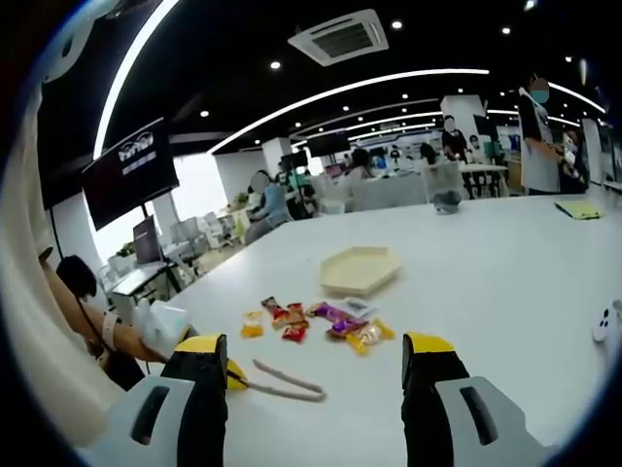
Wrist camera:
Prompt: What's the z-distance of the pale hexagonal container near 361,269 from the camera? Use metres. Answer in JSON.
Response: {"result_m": 0.531}

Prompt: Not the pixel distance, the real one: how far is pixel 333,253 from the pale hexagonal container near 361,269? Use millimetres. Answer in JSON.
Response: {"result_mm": 185}

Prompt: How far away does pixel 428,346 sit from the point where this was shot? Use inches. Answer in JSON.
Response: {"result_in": 2.9}

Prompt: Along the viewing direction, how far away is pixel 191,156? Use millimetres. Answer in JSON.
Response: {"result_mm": 4426}

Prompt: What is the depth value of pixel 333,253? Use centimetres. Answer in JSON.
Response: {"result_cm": 70.4}

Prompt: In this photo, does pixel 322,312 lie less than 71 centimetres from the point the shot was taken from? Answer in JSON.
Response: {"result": true}

